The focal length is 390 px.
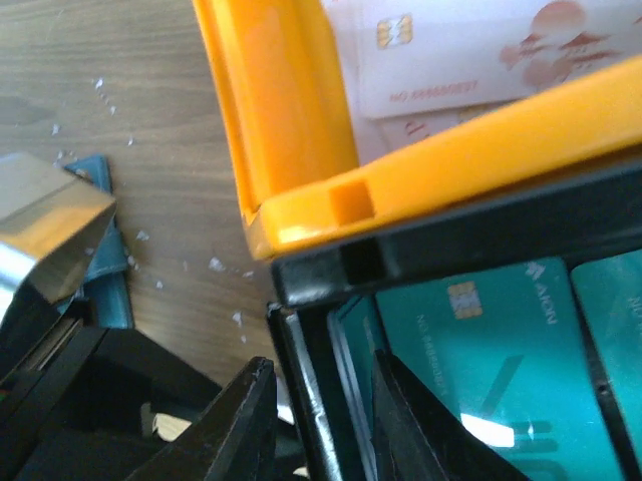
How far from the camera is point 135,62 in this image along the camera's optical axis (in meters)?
0.193

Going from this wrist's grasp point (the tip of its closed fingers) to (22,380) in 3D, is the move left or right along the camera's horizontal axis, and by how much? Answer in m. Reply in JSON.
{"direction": "left", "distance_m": 0.085}

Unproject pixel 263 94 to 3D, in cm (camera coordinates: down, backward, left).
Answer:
(-4.5, -12.0, 1.8)

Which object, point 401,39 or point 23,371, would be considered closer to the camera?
point 23,371

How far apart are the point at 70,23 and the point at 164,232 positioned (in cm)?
13.2

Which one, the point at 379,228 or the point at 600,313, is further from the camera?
the point at 600,313

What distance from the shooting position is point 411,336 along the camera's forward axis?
4.33 inches

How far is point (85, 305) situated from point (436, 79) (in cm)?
15.4

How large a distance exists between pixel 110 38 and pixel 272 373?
0.200 m

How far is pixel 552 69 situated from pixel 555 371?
8.6cm

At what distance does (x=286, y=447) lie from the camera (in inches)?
5.30

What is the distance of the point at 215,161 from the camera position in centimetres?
17.5

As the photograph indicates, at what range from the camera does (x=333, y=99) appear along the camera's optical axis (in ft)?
0.481

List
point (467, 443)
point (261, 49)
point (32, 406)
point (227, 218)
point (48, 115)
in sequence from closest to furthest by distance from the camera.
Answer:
point (467, 443) < point (32, 406) < point (261, 49) < point (227, 218) < point (48, 115)

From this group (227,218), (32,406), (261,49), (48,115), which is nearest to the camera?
(32,406)

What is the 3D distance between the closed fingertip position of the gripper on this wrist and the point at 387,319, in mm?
26

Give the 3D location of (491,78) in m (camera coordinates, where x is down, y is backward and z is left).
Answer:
(-0.051, -0.121, -0.052)

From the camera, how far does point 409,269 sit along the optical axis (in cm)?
6.0

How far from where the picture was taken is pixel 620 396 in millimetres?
108

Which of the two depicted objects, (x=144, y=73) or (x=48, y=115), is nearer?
(x=144, y=73)

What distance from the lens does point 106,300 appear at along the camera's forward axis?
20.2 cm

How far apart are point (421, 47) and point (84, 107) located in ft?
0.600

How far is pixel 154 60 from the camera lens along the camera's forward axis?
0.187 m

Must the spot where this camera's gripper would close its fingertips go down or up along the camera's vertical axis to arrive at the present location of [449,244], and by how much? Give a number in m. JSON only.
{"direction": "up", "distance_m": 0.033}

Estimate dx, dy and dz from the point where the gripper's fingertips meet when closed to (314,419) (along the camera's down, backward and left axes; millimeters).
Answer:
(16, -12, 3)

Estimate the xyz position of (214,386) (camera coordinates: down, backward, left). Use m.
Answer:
(0.049, -0.134, 0.037)

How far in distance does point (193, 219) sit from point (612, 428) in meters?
0.171
